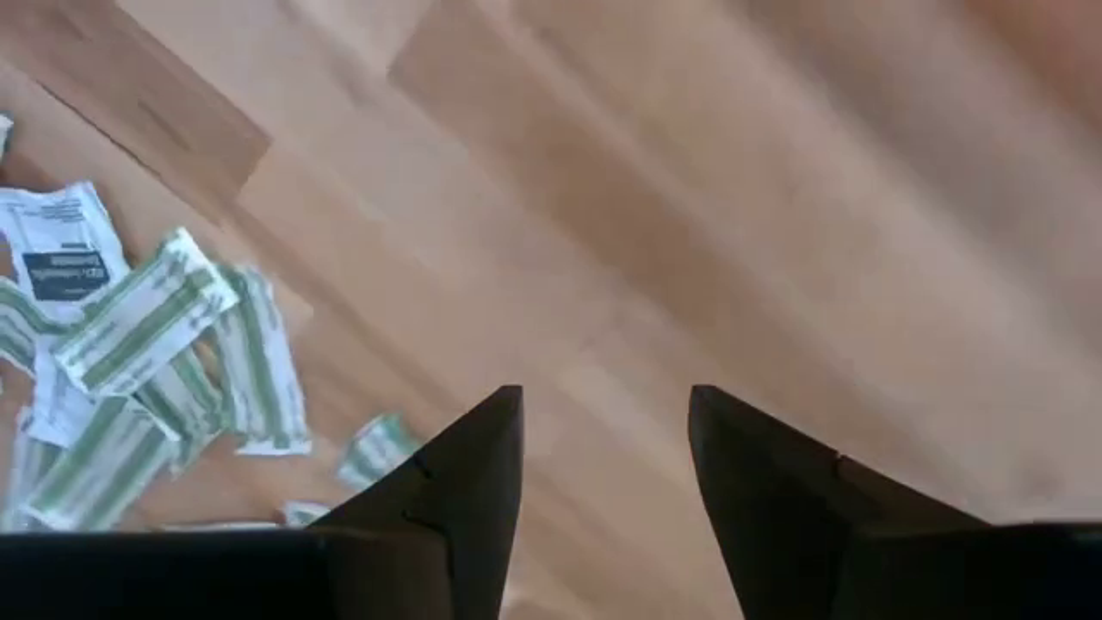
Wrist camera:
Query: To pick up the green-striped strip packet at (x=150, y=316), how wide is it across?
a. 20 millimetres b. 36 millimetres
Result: b
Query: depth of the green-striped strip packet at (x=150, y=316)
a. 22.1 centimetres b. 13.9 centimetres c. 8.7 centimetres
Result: a
